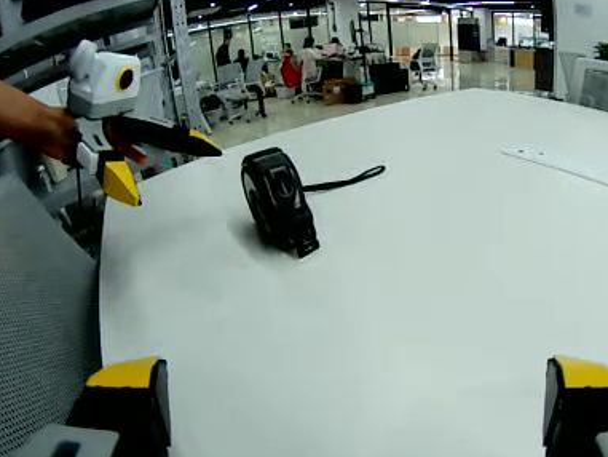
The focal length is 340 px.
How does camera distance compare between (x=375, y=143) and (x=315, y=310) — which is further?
(x=375, y=143)

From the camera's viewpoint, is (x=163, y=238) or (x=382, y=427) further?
(x=163, y=238)

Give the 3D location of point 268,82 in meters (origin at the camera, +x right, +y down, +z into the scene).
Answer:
(-0.664, -2.466, 5.376)

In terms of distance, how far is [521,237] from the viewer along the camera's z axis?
0.897ft

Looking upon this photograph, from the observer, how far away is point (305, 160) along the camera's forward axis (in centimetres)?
55.0

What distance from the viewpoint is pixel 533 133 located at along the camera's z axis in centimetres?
51.9

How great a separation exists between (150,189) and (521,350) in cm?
58.8

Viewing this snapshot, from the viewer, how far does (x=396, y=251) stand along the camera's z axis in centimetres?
29.7

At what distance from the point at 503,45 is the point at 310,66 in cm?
356.9

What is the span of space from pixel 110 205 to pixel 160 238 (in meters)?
0.227

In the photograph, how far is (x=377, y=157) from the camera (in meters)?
0.513

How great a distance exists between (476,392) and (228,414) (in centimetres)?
14.9

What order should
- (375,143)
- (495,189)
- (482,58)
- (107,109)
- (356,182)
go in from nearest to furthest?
(107,109), (495,189), (356,182), (375,143), (482,58)

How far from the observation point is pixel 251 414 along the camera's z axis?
0.182m

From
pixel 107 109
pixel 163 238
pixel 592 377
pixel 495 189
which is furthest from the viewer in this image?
pixel 163 238

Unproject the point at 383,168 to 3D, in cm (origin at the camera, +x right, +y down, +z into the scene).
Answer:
(11.0, -8.3, 45.4)

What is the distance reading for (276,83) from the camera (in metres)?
5.471

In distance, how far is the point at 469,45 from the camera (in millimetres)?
4806

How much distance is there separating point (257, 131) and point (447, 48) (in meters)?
3.800

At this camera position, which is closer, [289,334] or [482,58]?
[289,334]

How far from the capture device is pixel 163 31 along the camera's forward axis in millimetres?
1304

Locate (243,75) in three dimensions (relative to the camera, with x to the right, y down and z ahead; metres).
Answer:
(-1.038, -2.392, 4.952)

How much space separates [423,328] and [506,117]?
0.643m
